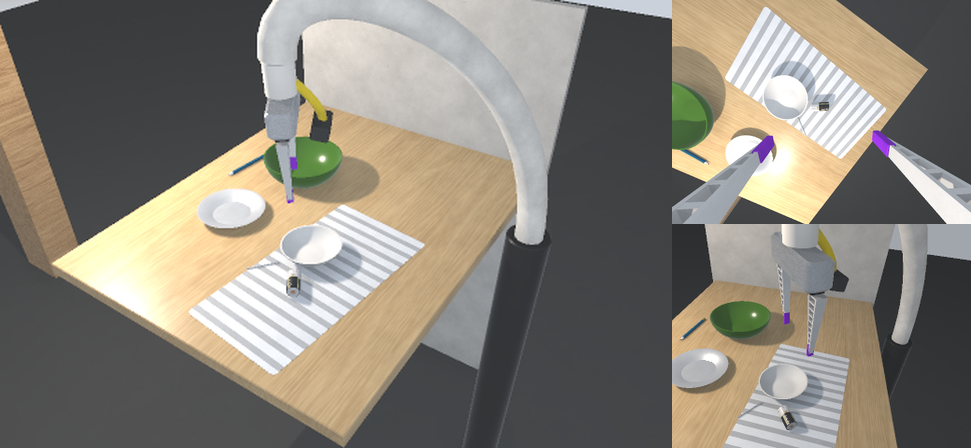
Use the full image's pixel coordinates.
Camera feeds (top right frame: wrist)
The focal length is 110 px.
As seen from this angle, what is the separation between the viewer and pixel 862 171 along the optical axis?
131.6 cm

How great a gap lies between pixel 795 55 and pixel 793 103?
133mm

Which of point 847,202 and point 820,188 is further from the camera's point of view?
point 847,202

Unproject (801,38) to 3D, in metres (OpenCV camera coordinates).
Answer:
(-0.052, -0.196, 0.293)

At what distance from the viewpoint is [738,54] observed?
0.299 m

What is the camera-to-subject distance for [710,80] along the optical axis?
315 mm

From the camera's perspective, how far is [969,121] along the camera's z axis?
1.188 meters

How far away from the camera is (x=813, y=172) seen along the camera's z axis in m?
0.389

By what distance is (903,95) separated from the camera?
33.1 centimetres

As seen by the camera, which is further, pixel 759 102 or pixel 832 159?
pixel 832 159

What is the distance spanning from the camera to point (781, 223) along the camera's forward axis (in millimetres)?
1491

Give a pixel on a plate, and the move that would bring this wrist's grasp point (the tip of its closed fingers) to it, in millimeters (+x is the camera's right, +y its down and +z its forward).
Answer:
[744,147], offset (-256, 92, 257)

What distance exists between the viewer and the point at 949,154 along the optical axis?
4.190 ft

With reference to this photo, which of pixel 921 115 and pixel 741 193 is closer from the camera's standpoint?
pixel 741 193

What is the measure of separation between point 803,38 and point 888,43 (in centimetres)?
23.0

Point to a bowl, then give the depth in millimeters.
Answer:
(784,97), 324 millimeters

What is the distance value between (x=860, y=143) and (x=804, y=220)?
1.288 feet

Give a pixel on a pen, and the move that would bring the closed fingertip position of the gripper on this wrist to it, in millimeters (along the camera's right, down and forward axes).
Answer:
(694, 156), offset (-419, 123, 258)

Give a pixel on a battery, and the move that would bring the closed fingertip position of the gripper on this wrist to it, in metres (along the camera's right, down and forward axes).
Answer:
[820, 106], offset (-0.004, -0.040, 0.206)

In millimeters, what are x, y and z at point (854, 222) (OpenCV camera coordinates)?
(452, 1508, 1499)

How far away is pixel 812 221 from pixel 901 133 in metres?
1.625
